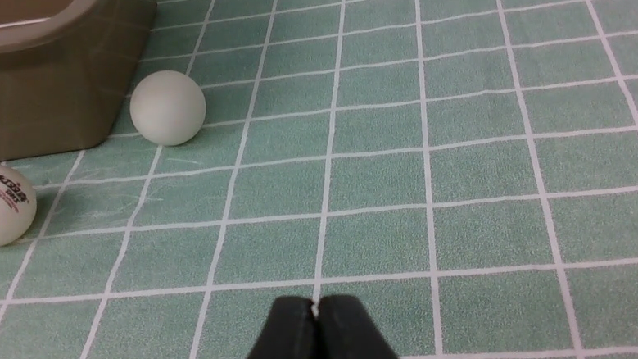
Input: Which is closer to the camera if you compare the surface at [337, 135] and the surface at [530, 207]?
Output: surface at [530, 207]
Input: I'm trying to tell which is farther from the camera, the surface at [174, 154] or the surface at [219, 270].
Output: surface at [174, 154]
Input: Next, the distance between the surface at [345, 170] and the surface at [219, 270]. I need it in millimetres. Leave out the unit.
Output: 78
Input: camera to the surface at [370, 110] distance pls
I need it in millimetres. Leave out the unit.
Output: 387
